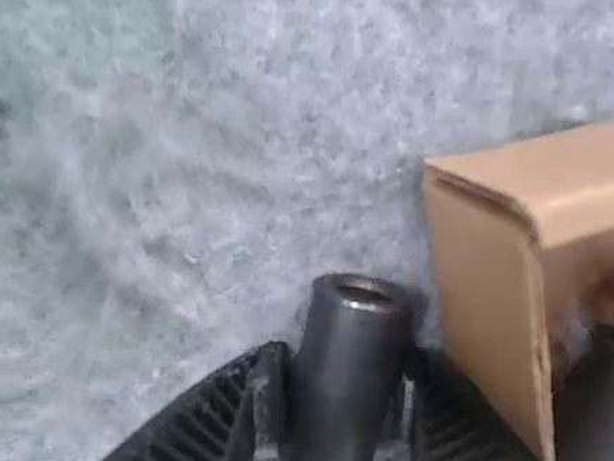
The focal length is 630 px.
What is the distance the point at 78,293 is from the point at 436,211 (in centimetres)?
5.9

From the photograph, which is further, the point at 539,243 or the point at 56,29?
the point at 56,29

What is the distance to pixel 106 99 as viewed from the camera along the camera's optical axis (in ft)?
0.323

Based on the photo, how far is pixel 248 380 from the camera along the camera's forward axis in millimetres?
104

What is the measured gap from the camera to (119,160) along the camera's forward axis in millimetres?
100

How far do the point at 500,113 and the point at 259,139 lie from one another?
0.041 metres

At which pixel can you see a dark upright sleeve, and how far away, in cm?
(345, 375), 10.2 cm

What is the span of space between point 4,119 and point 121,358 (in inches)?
1.62

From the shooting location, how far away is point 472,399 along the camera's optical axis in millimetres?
97

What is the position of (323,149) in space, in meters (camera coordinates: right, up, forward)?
(0.003, 0.013, 0.104)

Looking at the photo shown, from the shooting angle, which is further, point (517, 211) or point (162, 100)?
point (162, 100)

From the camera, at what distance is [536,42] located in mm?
106

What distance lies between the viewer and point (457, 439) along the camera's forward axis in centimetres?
8.9

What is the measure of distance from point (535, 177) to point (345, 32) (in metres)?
0.040

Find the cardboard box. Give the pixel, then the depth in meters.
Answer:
[577, 188], 0.072 meters

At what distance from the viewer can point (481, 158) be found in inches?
3.95

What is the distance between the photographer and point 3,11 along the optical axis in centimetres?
9.5

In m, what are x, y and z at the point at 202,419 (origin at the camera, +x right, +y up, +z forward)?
(-0.016, -0.029, 0.097)
